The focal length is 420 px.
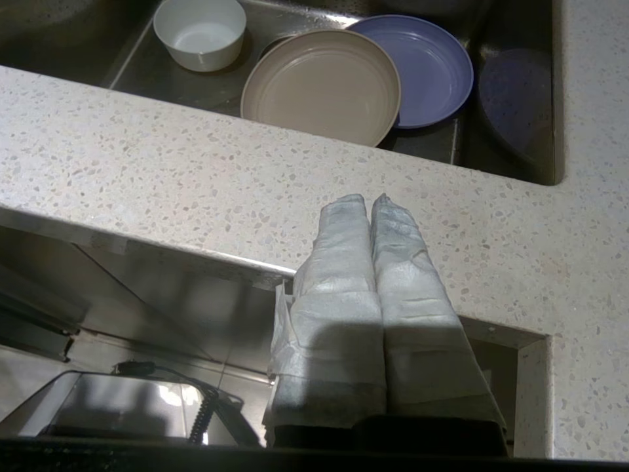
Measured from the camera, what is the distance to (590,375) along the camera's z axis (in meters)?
0.231

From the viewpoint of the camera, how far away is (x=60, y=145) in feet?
0.909

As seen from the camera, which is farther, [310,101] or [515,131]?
[310,101]

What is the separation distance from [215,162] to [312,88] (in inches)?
12.59

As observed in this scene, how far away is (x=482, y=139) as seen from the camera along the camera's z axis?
48.1 centimetres

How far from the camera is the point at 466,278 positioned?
0.253 metres

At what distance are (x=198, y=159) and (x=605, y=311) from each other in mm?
269

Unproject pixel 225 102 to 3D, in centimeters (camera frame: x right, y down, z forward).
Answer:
(-12.1, -18.2, 58.0)

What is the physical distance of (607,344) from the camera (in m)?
0.239

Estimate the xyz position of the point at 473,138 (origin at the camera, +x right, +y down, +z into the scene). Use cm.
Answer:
(19.6, -12.0, 51.5)

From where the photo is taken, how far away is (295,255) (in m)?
0.251

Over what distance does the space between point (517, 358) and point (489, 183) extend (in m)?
0.116

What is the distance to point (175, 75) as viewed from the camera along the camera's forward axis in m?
0.597

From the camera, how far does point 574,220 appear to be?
27.3cm

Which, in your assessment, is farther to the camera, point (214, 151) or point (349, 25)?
point (349, 25)

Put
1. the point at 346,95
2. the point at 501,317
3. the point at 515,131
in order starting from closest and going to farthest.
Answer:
1. the point at 501,317
2. the point at 515,131
3. the point at 346,95

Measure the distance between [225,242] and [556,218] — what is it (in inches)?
8.42

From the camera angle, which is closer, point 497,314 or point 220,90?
point 497,314

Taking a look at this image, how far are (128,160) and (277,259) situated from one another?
119 mm

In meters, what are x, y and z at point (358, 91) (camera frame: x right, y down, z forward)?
(0.056, -0.185, 0.542)

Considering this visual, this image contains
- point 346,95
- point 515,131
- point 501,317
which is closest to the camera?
point 501,317

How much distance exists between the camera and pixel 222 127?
286mm

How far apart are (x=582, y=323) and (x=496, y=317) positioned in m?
0.052
